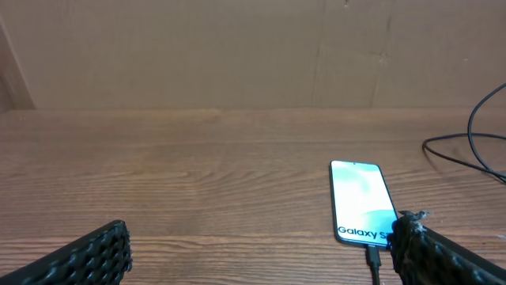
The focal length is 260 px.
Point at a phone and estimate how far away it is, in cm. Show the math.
Pixel: (362, 205)
Edges: (333, 206), (391, 201)
Apparent size = sqrt((391 - 333)**2 + (206 - 201)**2) = 58 px
Real size ~ 7.9 cm
Distance = focal length * real size / apparent size = 260 * 7.9 / 58 = 35.4 cm
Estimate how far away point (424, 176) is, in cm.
39.4
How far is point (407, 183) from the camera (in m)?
0.379
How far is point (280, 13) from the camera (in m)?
0.529
